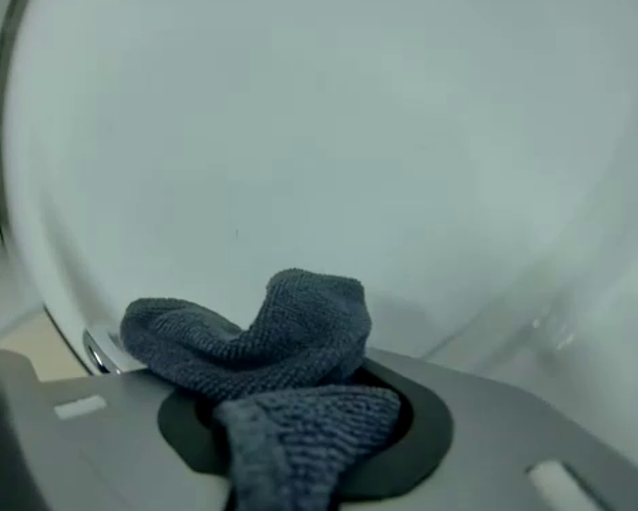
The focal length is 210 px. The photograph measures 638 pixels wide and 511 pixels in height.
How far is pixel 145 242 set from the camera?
0.600 ft

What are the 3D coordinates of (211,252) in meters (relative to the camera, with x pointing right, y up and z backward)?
(-0.099, 0.002, -0.175)

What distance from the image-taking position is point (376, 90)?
0.114 m

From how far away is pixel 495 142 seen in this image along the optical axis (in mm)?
111

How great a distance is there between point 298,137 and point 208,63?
0.110 meters

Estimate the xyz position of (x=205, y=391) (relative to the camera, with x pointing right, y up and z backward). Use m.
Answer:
(-0.034, -0.042, -0.052)

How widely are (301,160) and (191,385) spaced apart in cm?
14.1

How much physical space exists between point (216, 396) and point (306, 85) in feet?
0.584

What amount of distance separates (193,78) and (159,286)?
0.217m

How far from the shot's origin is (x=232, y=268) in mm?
177

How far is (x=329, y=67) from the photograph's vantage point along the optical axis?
0.112 m

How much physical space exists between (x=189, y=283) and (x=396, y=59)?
10.48 inches

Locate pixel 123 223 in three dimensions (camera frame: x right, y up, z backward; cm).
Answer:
(-22.4, 3.4, -18.0)

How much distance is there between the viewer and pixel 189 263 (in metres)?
0.182

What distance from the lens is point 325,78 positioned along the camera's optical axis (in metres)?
0.115

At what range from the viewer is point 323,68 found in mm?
113

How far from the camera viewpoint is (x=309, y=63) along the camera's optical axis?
0.113 metres
